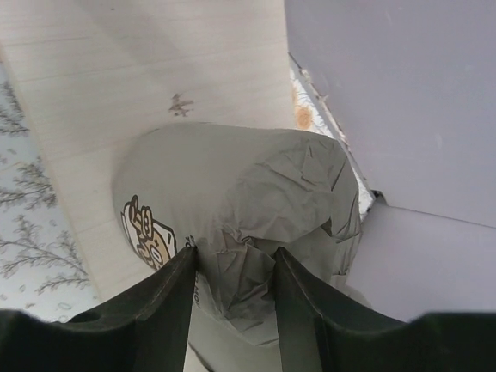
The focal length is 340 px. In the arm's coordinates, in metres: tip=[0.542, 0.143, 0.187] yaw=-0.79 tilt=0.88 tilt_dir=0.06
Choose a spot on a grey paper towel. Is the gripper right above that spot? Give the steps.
Grey paper towel: pixel (236, 180)
Where the gripper would land: (233, 253)
Offset right in the picture ≈ -0.004 m
Offset up in the picture ≈ 0.033 m
Picture right, in the arm's axes = (cos(yaw), sin(yaw)) = (cos(-0.79), sin(-0.79)) = (0.704, -0.710)
Picture up, in the arm's axes = (-sin(yaw), cos(yaw)) = (0.710, 0.704)
Move = offset right × picture right + offset up × picture up = -0.004 × (0.704, -0.710) + 0.033 × (0.710, 0.704) = (0.021, 0.026) m
New position = tip + move = (0.542, 0.143) + (0.021, 0.026) = (0.563, 0.169) m
Length of the move = √(0.021² + 0.026²) = 0.033 m
Lined up (within 0.02 m)? 0.033 ≥ 0.02, so no
